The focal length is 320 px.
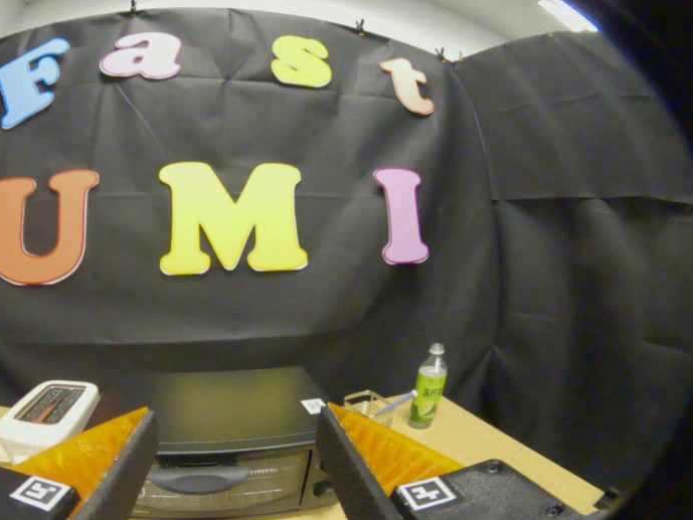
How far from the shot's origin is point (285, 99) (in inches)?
31.39

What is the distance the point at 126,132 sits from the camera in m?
0.590

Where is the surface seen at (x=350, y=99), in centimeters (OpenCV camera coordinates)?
(5.6, -56.6, 89.0)

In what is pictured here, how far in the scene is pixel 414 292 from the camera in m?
0.896

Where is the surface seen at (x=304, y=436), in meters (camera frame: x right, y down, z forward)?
(-0.033, 0.222, 0.309)

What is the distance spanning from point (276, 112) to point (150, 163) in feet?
1.222

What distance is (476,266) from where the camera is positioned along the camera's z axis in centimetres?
101.7

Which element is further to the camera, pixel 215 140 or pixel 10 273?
pixel 215 140

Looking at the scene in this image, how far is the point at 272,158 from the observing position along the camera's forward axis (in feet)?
2.514

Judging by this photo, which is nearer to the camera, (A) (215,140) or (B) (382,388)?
(A) (215,140)

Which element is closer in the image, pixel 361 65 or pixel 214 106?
pixel 214 106

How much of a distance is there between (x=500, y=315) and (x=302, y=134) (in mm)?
917

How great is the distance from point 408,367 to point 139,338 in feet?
2.385

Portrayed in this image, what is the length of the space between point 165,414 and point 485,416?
3.765 feet

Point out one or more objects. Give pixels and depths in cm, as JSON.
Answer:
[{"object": "green bottle", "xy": [428, 387], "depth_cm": 57.3}, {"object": "curved handle", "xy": [199, 479], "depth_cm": 22.8}, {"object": "toaster oven", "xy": [232, 452], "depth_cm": 25.9}, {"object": "white toaster", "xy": [46, 416], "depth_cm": 24.0}]

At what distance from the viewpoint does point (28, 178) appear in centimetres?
45.2

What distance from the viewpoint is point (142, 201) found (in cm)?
60.4

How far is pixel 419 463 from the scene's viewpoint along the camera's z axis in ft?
0.294
